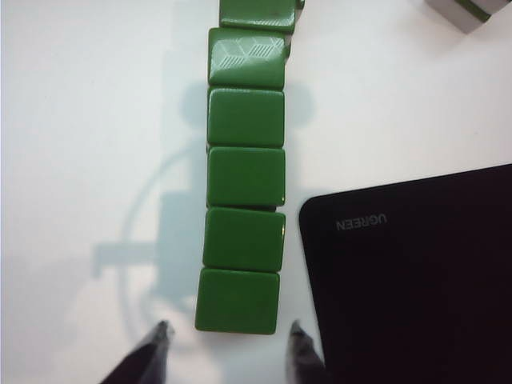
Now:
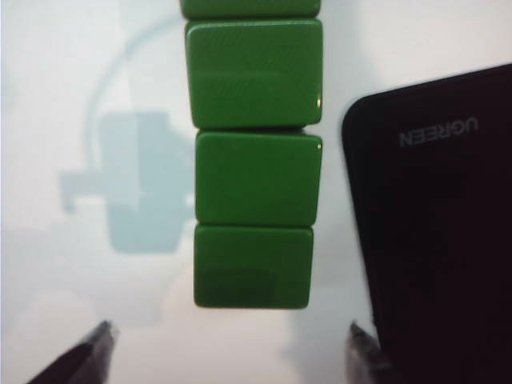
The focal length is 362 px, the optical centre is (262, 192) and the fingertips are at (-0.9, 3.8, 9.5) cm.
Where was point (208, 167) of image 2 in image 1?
[214, 229]
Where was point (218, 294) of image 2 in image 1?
[214, 320]
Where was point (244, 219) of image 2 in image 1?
[235, 265]
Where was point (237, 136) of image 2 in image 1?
[234, 210]
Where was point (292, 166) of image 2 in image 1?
[267, 231]
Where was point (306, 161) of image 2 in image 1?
[275, 228]
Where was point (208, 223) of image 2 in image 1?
[211, 266]
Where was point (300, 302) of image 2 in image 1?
[269, 330]
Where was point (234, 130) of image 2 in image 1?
[232, 207]
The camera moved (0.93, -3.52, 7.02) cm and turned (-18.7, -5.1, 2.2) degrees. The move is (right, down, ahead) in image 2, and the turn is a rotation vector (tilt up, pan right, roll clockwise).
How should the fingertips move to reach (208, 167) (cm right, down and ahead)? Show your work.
Same point in image 1: (214, 229)
Lens distortion: small
Without the rotation = (214, 229) rotated by (18.7, 5.1, -2.2) degrees = (245, 111)
Shift in y = 111 - 167 = -56 px
Pixels from centre = 111 - 192 = -81 px
Depth = (focal length · move down - pixels from centre · move ahead) / shift = (362 · (-3.52) - (-81) · 7.02) / (-56) = (-1274.24 - (-568.62)) / (-56) = -705.62 / (-56) = 12.6 cm
Right of the camera = (x - centre x) · depth / focal length = (208 - 262) · 12.6 / 362 = -1.9 cm
Down from the camera = (y - centre y) · depth / focal length = (167 - 192) · 12.6 / 362 = -0.9 cm
From the fingertips = (right, down, depth) - fingertips = (-1.9, -0.9, 12.6) - (-0.9, 3.8, 9.5) = (-1.0, -4.7, 3.1) cm
Between the fingers? no
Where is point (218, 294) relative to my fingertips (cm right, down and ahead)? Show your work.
Same point in image 1: (214, 320)
Lens distortion: small
Without the rotation = (214, 320) rotated by (18.7, 5.1, -2.2) degrees = (251, 197)
Shift in y = 197 - 294 = -97 px
Pixels from centre = 197 - 192 = 5 px
Depth = (focal length · move down - pixels from centre · move ahead) / shift = (362 · (-3.52) - 5 · 7.02) / (-97) = (-1274.24 - 35.1) / (-97) = -1309.34 / (-97) = 13.5 cm
Right of the camera = (x - centre x) · depth / focal length = (218 - 262) · 13.5 / 362 = -1.6 cm
Down from the camera = (y - centre y) · depth / focal length = (294 - 192) · 13.5 / 362 = 3.8 cm
From the fingertips = (right, down, depth) - fingertips = (-1.6, 3.8, 13.5) - (-0.9, 3.8, 9.5) = (-0.7, 0.0, 4.0) cm
Between the fingers? no
